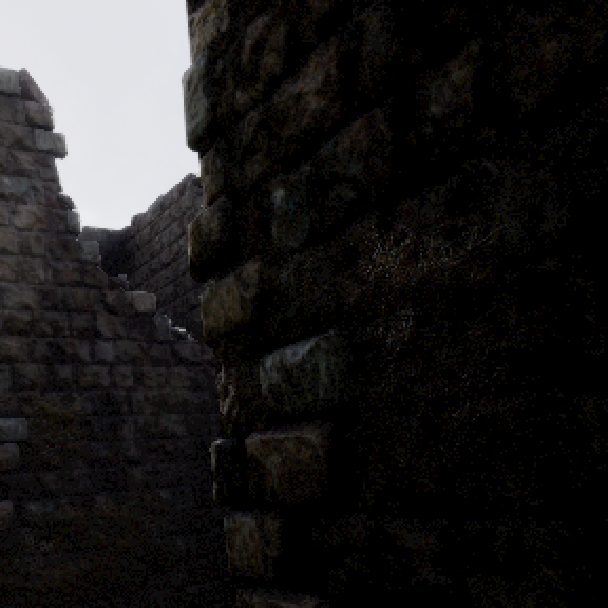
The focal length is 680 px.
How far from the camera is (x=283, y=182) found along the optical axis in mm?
3466

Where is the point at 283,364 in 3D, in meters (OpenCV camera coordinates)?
(-0.11, 0.31, 3.26)

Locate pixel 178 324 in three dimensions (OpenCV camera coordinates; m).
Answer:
(-2.87, 0.55, 15.24)

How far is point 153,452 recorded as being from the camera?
10884 millimetres

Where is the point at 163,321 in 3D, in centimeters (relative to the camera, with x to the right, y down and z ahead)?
(-243, 38, 1157)

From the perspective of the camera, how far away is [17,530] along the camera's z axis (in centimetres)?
922

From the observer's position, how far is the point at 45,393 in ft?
33.0

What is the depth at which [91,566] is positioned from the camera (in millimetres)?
9716

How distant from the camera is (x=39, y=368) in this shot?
10.1 m

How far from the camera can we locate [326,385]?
9.77 ft

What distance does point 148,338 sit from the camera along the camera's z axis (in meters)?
11.4

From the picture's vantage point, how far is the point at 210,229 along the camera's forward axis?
388cm
